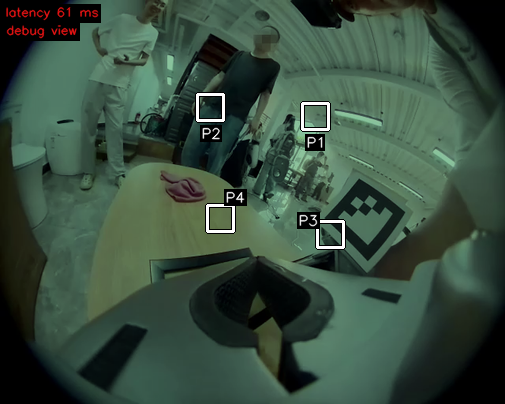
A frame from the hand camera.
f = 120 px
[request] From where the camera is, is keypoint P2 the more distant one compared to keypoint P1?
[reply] no
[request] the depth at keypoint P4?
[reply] 36.2cm
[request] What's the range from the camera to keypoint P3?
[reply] 9.0cm
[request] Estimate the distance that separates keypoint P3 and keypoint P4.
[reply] 32.3cm
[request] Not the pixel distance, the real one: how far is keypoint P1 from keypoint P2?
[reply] 410.1cm
